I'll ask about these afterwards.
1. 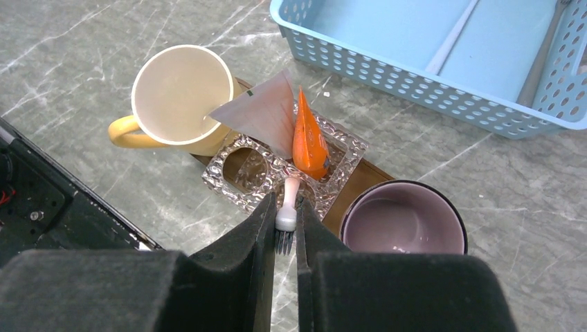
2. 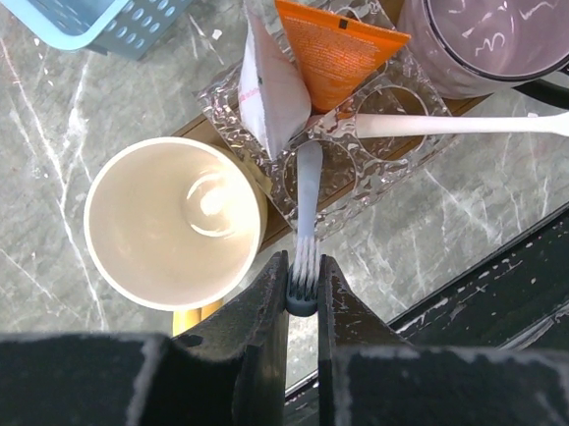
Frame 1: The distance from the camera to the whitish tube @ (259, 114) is 18 cm.
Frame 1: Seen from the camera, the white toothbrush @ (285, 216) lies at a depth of 13 cm.
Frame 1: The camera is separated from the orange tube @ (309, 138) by 17 cm.
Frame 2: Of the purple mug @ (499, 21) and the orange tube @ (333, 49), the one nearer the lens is the orange tube.
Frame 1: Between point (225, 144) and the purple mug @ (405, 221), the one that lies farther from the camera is the purple mug @ (405, 221).
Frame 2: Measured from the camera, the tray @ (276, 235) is 31 cm away.
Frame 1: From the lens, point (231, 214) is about 34 cm away.
